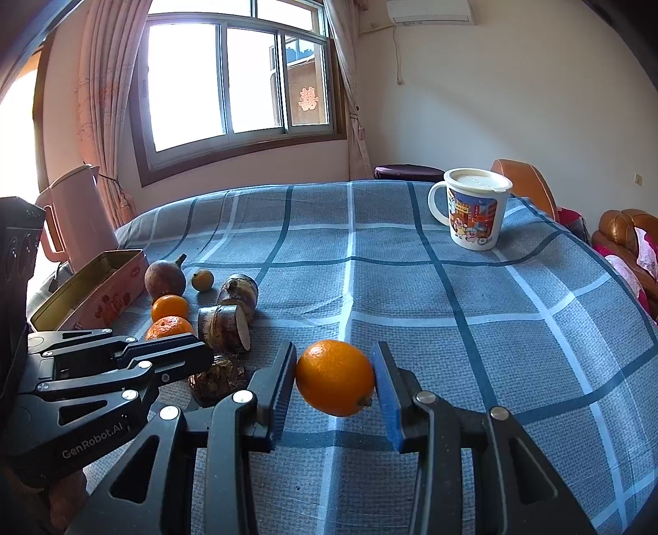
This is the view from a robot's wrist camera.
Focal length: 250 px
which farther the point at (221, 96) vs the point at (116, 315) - The point at (221, 96)
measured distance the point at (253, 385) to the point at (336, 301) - 6 in
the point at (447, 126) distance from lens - 70 in
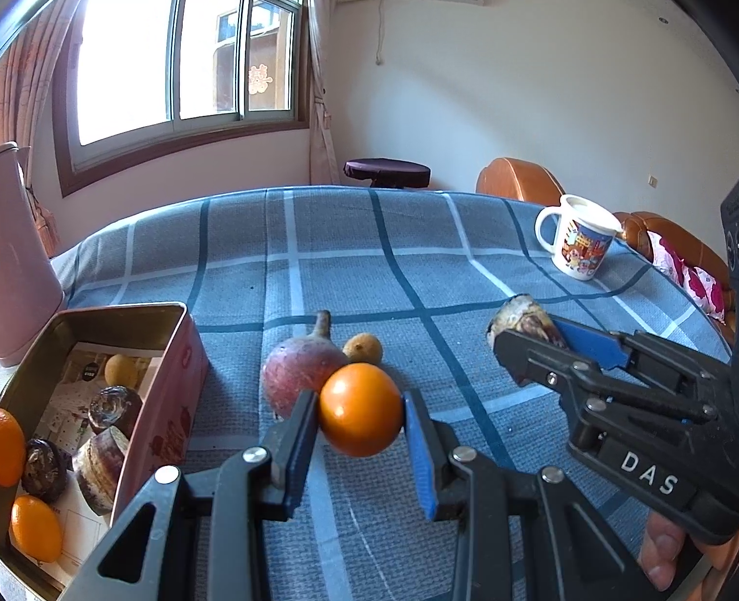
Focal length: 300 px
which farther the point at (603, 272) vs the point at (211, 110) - The point at (211, 110)
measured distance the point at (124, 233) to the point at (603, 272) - 26 in
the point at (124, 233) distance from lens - 11 in
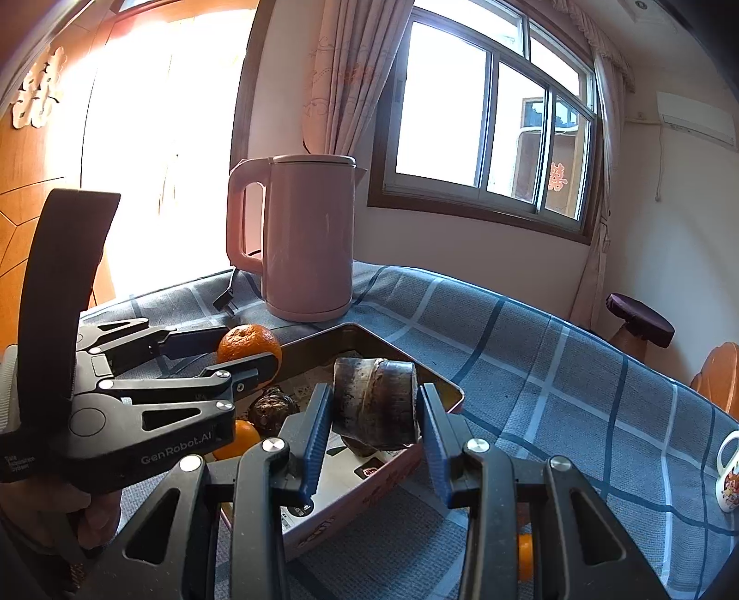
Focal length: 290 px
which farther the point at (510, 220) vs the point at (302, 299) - The point at (510, 220)
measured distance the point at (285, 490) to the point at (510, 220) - 63 in
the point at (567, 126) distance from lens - 51 in
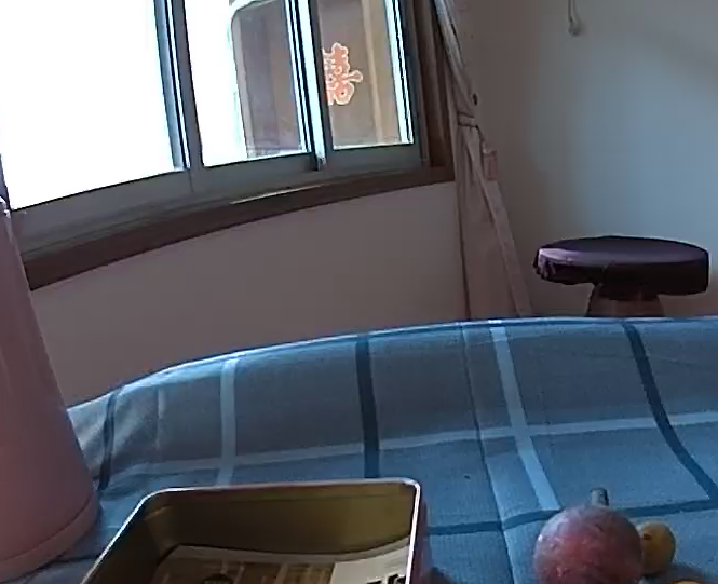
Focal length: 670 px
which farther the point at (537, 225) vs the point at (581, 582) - The point at (537, 225)
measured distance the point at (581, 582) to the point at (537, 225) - 100 in
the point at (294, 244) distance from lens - 69 in
